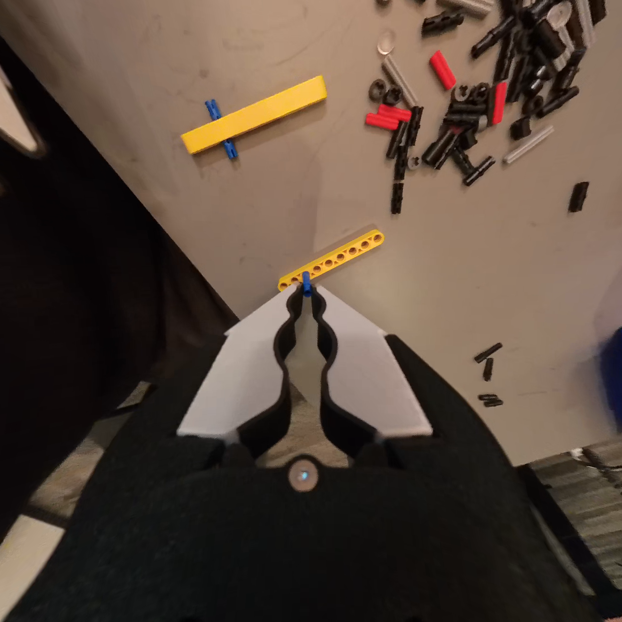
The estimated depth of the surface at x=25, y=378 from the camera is 0.17 m.
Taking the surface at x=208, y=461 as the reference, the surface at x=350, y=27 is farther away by 0.05 m.
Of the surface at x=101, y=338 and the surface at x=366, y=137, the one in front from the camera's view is the surface at x=366, y=137.
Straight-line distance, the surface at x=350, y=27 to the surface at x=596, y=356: 0.30 m.
